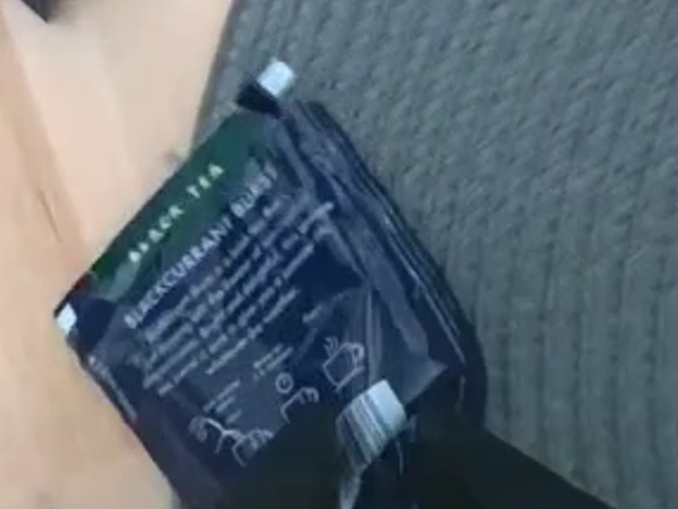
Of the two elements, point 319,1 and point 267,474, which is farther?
point 319,1

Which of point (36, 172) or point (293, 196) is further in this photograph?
point (36, 172)

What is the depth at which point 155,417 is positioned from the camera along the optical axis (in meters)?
0.111

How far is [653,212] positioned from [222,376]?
6.9 centimetres

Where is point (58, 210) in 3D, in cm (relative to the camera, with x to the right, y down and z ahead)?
(-5.3, -0.8, 14.5)

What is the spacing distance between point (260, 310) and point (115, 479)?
0.170ft

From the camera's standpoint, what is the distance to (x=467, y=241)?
0.124m

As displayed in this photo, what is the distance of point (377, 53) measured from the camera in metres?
0.131

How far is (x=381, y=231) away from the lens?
109mm

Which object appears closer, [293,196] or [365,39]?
[293,196]

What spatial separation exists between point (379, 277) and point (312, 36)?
1.97 inches

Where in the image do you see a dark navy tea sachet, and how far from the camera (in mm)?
[265, 300], 108 mm

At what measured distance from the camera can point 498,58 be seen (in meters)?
0.127

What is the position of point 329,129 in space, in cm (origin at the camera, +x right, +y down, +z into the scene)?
(-0.2, -1.8, 11.7)

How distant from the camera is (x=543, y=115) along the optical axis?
0.124m

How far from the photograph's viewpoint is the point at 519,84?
0.411 feet

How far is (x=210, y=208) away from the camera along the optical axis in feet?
0.370

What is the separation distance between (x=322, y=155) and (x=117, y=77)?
0.055 metres
